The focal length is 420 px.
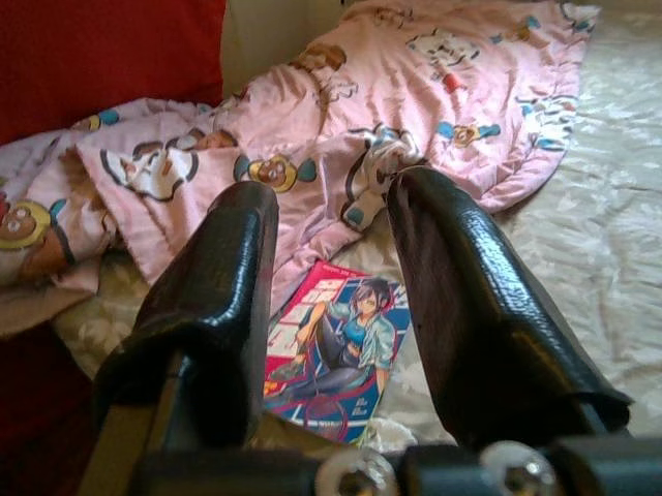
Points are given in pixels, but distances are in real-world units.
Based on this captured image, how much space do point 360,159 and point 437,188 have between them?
0.563 metres

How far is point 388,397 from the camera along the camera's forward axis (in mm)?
438

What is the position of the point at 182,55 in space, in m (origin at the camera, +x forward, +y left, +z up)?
(0.853, 0.304, 0.389)

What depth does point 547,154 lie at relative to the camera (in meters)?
0.721

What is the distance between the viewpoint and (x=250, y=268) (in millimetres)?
70

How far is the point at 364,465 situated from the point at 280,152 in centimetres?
64.3

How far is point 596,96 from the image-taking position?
0.873 metres

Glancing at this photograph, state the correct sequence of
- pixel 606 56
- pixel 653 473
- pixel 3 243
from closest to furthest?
pixel 653 473 < pixel 3 243 < pixel 606 56

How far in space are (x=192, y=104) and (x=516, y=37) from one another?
84.6 cm

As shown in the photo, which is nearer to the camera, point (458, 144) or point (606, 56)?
point (458, 144)

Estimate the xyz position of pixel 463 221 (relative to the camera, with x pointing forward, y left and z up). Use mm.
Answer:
(71, -23, 4)

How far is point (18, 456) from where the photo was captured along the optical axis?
83.7 cm

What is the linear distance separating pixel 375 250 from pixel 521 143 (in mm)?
367

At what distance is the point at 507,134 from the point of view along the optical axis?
29.99 inches

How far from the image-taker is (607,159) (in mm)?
722

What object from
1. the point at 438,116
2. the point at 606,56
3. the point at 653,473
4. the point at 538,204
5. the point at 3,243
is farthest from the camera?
the point at 606,56

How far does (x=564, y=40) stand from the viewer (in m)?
1.038

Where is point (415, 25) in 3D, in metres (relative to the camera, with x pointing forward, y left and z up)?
(1.165, -0.242, 0.618)

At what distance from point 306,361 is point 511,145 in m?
0.540

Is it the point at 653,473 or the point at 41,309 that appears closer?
the point at 653,473

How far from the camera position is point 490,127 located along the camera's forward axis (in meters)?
0.780

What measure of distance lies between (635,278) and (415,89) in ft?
1.853

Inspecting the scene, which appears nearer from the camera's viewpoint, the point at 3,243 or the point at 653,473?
the point at 653,473
